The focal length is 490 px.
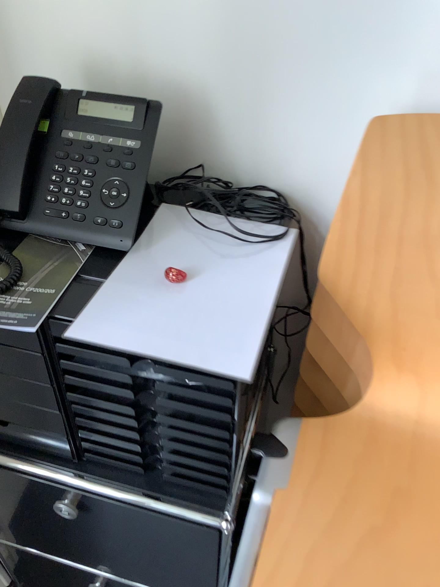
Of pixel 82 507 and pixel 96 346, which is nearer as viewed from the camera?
pixel 96 346

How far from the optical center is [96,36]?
739mm

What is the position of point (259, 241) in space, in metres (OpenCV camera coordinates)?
(0.06, -0.07, 0.69)

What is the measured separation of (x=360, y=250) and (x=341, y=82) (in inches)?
8.8

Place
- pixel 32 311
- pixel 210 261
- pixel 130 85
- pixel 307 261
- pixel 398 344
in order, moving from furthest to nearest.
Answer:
pixel 307 261, pixel 130 85, pixel 398 344, pixel 210 261, pixel 32 311

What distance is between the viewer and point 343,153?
71 cm

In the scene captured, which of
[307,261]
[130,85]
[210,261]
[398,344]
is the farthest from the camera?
[307,261]

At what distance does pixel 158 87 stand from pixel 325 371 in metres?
0.54

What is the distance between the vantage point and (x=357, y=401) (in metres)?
0.81

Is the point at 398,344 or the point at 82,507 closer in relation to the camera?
the point at 398,344

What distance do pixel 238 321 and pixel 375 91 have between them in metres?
0.36

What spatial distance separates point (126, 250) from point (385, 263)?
0.35m

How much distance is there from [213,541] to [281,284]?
16.6 inches

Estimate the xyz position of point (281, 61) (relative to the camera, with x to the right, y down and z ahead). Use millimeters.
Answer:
(85, -306, 663)

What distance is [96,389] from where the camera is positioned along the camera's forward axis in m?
0.67

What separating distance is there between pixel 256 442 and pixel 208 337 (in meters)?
0.24

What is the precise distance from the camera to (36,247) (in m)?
0.66

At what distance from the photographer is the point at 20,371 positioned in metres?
0.68

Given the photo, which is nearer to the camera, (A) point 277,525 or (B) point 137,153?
(A) point 277,525

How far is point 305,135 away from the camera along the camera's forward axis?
712 mm

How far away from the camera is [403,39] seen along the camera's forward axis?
60 centimetres

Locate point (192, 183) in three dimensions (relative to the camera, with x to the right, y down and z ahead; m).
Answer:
(-0.04, -0.16, 0.76)

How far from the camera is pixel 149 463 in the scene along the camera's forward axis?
0.74 meters
